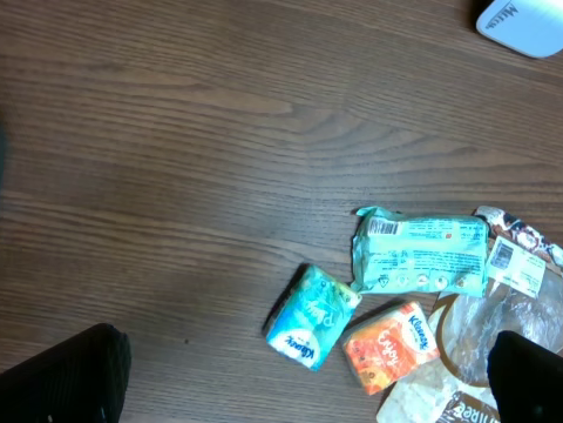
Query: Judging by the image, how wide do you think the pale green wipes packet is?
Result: 65 mm
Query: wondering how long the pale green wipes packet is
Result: 115 mm
